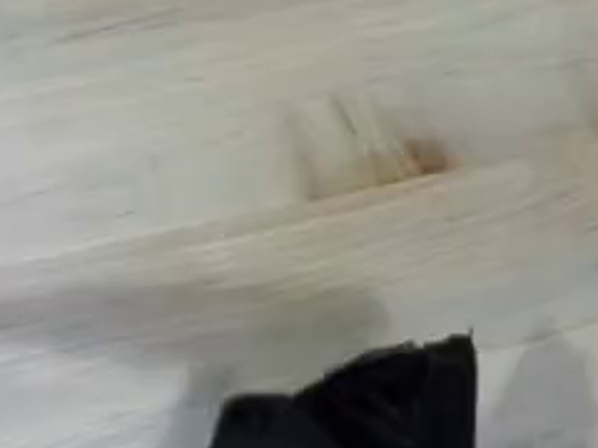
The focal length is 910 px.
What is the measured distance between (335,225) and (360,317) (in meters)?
0.045

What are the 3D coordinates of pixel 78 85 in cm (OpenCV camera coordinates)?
(-9.3, -5.9, 42.9)

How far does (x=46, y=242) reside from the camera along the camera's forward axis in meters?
0.418

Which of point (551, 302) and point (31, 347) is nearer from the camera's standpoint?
point (31, 347)

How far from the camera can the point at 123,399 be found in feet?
1.349

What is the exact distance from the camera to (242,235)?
427mm

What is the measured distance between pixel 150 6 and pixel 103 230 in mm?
104

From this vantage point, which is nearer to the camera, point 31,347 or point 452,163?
point 31,347

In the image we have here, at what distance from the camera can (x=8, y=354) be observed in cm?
40.9

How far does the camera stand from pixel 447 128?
445 mm

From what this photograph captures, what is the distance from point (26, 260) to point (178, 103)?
9.4 centimetres

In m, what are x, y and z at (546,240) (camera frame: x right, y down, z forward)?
(0.124, 0.007, 0.442)

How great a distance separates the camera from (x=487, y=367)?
0.429 metres

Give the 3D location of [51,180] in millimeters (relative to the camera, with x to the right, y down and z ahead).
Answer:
(-104, -18, 422)

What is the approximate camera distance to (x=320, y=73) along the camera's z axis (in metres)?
0.442

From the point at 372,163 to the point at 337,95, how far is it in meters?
0.036

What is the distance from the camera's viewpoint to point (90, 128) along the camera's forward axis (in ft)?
1.401

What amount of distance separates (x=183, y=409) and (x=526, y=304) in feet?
0.554

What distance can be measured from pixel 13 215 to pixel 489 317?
0.216 meters

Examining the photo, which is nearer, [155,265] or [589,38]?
[155,265]

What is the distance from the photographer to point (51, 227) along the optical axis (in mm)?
419
